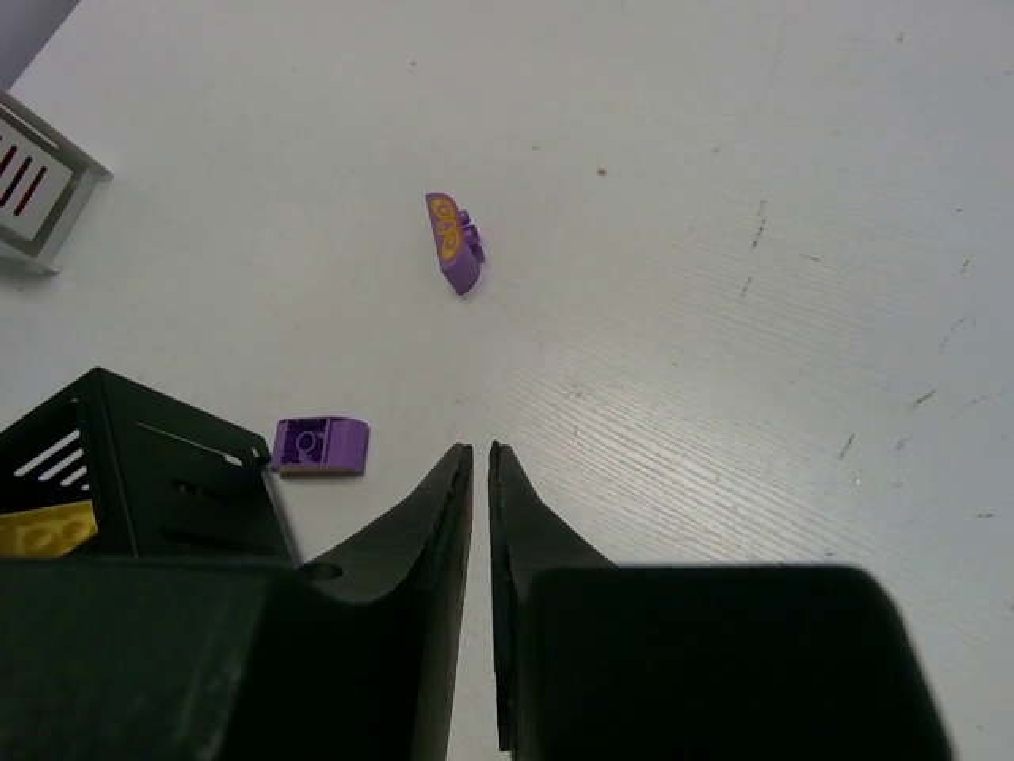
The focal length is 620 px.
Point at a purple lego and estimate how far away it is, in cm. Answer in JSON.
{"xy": [311, 444], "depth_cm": 39.2}
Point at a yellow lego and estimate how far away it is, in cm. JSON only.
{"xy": [48, 531], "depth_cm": 31.1}
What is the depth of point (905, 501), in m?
0.296
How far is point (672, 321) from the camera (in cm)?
36.3
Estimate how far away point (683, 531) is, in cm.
32.1
